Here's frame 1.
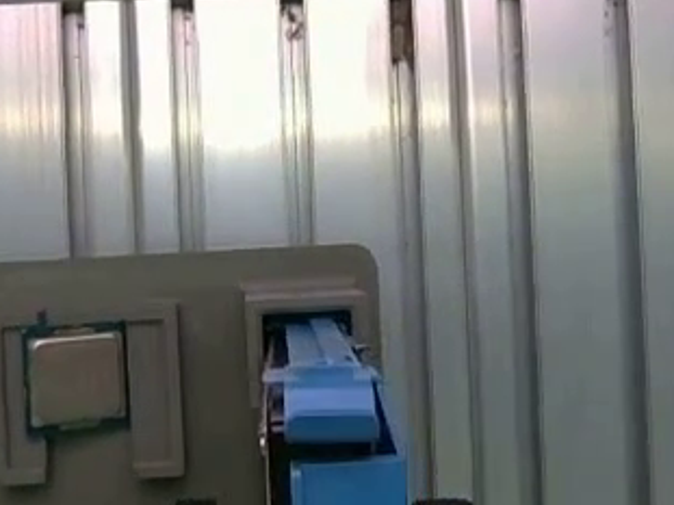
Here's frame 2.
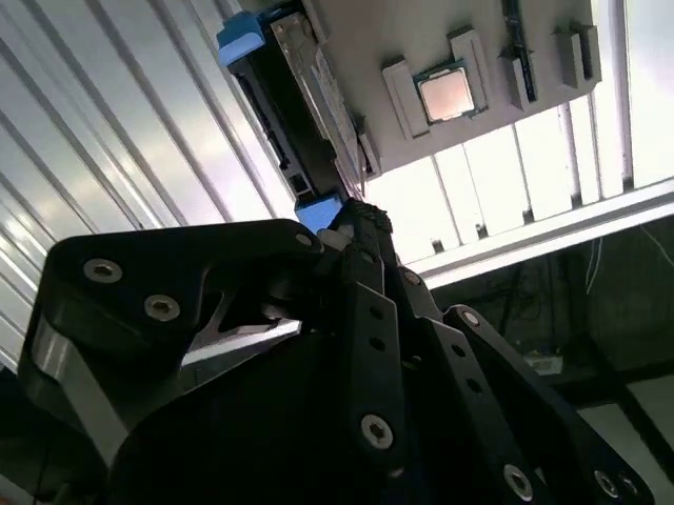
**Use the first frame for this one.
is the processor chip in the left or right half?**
Left.

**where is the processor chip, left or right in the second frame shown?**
Right.

